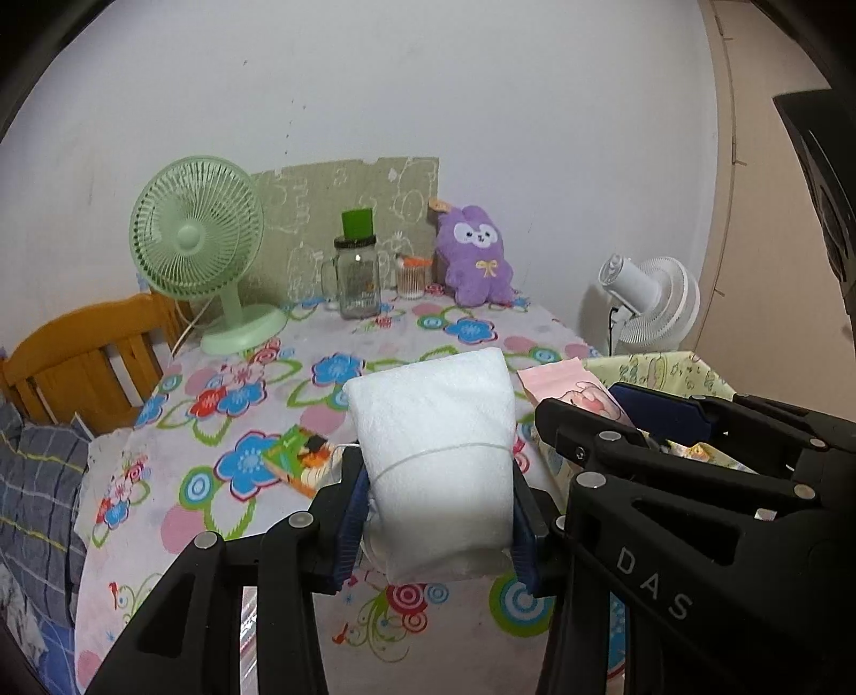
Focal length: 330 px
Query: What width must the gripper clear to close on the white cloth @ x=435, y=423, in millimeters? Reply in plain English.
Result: A gripper closing on the white cloth @ x=435, y=423 needs an opening of about 44 millimeters.
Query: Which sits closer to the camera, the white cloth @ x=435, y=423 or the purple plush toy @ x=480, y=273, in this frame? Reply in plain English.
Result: Of the white cloth @ x=435, y=423 and the purple plush toy @ x=480, y=273, the camera is closer to the white cloth.
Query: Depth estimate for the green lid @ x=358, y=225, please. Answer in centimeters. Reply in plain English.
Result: Measured from the camera, the green lid @ x=358, y=225 is 48.8 centimeters away.
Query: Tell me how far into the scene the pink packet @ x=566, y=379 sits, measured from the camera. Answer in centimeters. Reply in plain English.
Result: In this image, the depth of the pink packet @ x=566, y=379 is roughly 15.0 centimeters.
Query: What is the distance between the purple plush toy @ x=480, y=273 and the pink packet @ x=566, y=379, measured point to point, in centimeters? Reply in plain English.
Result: distance from the purple plush toy @ x=480, y=273 to the pink packet @ x=566, y=379 is roughly 47.6 centimeters
